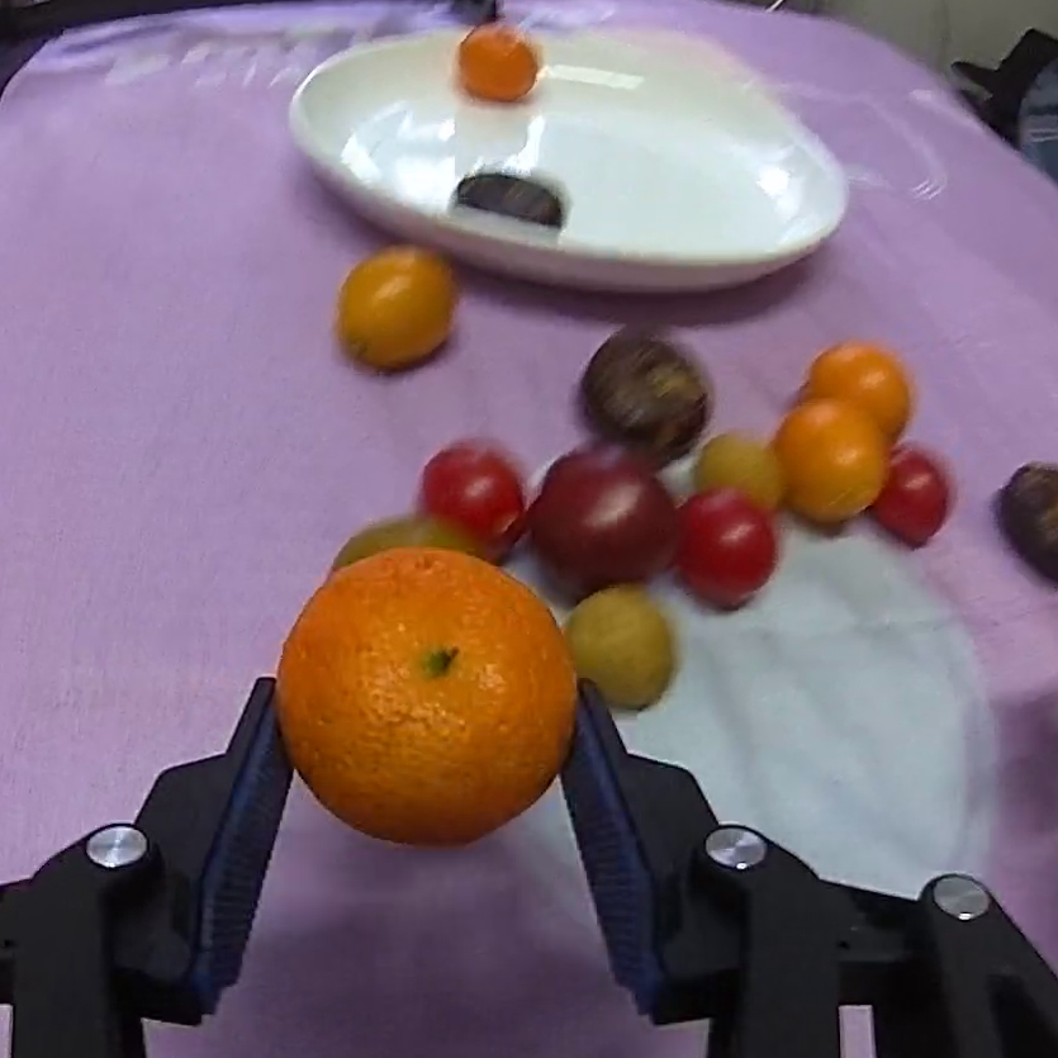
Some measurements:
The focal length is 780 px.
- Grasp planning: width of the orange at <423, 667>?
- About 4.1 cm
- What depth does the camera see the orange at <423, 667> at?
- About 9.9 cm
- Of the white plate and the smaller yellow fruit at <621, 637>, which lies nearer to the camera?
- The smaller yellow fruit
